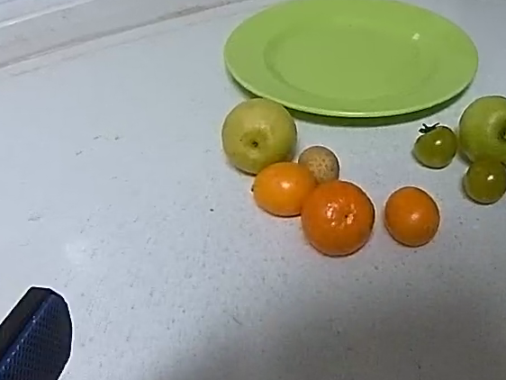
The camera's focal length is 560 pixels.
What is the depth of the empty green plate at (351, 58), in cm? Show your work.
Actual size ≈ 22.0 cm
Edges: (224, 47), (477, 68)
Apparent size = √((477 - 224)² + (68 - 47)²) = 254 px
Distance from the camera = focal length × actual size / apparent size = 560 × 22.0 / 254 = 48.5 cm
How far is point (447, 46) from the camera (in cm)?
48.7
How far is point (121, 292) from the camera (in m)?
0.292
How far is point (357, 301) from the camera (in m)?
0.286
